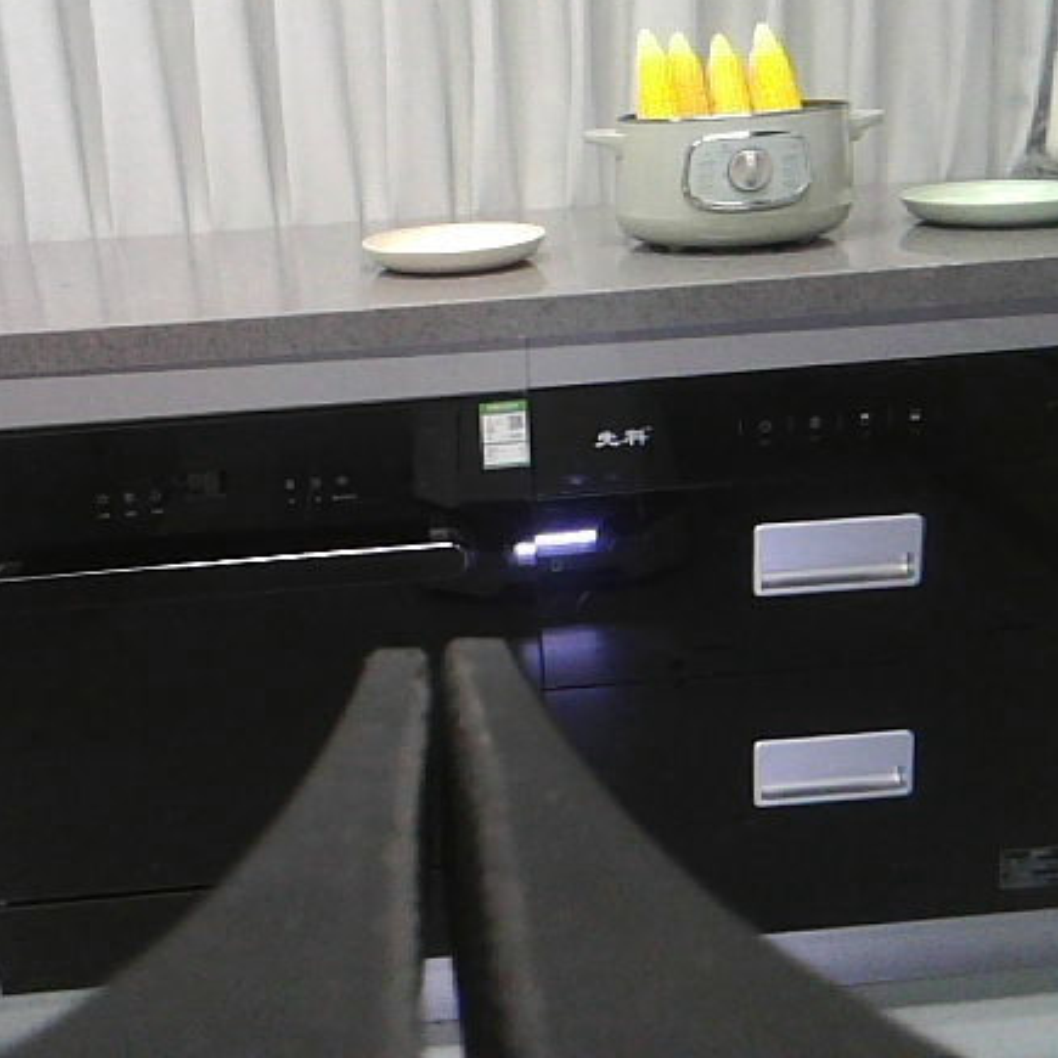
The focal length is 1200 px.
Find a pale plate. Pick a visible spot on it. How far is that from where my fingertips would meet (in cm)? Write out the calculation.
Where the fingertips would meet: pixel (435, 723), depth ≈ 12.0 cm
Pale plate: pixel (402, 254), depth ≈ 120.1 cm
Ahead = object depth - fingertip depth = 120.1 - 12.0 = 108.1 cm
Right of the fingertips ≈ -3.1 cm
Down from the fingertips ≈ -19.9 cm
Total distance = √(ahead² + right² + down²) = √(108.1² + (-3.1)² + (-19.9)²) = 110.0 cm
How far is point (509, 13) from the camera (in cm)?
162.3
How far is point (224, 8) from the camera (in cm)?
160.2
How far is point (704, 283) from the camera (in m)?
1.08
